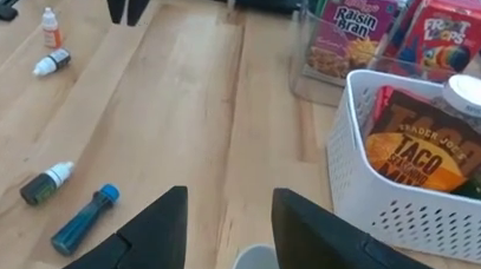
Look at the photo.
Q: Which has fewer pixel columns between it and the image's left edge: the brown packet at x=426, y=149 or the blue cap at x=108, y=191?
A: the blue cap
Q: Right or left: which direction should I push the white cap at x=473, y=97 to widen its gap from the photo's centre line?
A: right
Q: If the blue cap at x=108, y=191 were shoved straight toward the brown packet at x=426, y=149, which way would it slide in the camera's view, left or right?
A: right
